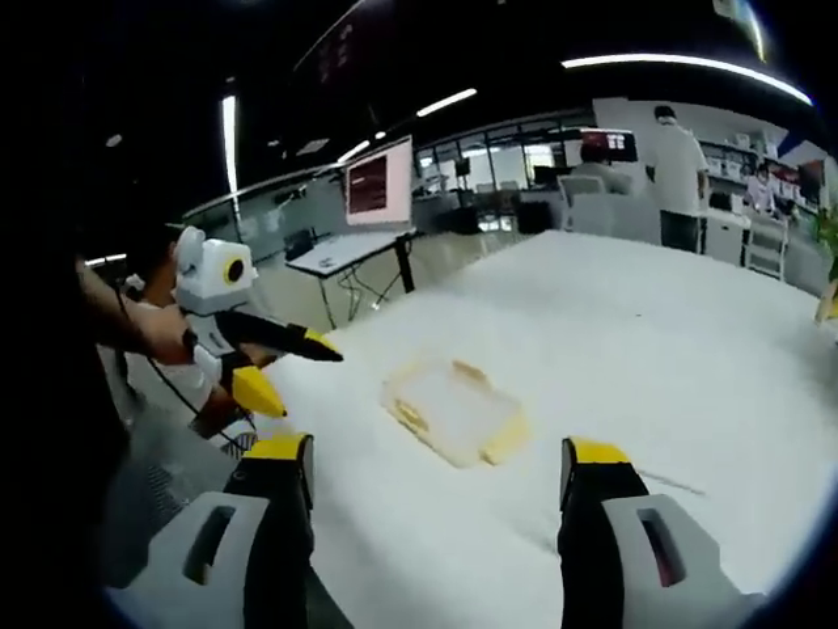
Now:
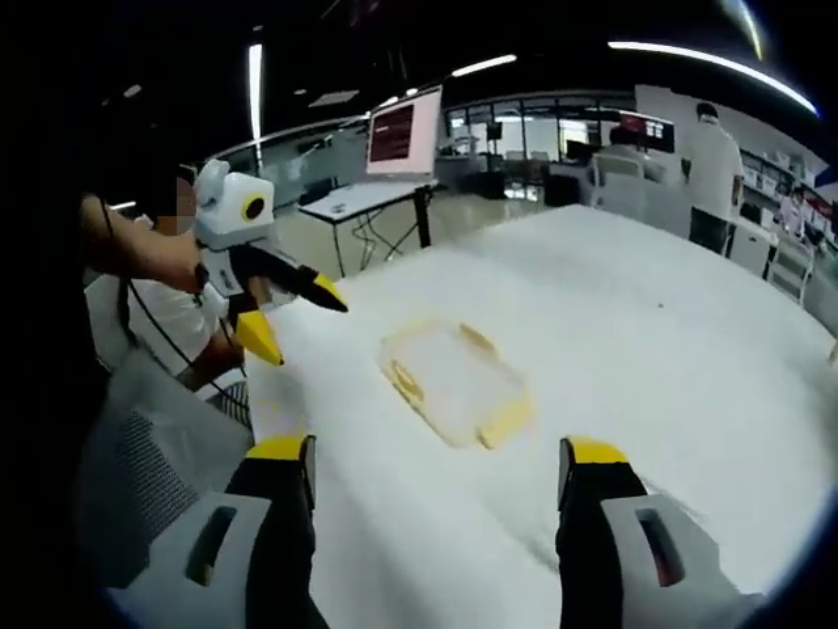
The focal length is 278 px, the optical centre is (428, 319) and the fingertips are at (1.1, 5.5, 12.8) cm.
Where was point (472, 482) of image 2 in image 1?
[481, 496]
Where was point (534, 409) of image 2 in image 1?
[531, 427]
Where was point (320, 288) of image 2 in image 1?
[312, 342]
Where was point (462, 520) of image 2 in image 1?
[477, 530]
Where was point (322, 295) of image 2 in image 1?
[315, 348]
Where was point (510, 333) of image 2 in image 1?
[498, 363]
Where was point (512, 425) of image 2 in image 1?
[512, 443]
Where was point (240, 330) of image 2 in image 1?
[237, 388]
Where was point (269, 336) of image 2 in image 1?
[268, 389]
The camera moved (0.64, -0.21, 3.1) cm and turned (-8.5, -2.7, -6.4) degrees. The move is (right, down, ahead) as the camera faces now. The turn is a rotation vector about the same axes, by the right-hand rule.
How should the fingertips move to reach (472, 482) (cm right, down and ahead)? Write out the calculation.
Same point in image 1: (481, 496)
Lens distortion: too large to triangulate
Depth ≈ 20.2 cm
Right of the camera ≈ 3.6 cm
Down from the camera ≈ 13.7 cm
From the fingertips = (right, down, depth) - fingertips = (3.6, 13.7, 20.2) - (1.1, 5.5, 12.8) = (2.5, 8.2, 7.4) cm
If I closed now, would that point be between the fingertips? no
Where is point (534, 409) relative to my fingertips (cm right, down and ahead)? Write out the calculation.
Same point in image 1: (531, 427)
Lens distortion: too large to triangulate
Depth ≈ 25.4 cm
Right of the camera ≈ 10.6 cm
Down from the camera ≈ 9.0 cm
From the fingertips = (right, down, depth) - fingertips = (10.6, 9.0, 25.4) - (1.1, 5.5, 12.8) = (9.5, 3.5, 12.6) cm
If I closed now, would that point be between the fingertips? no
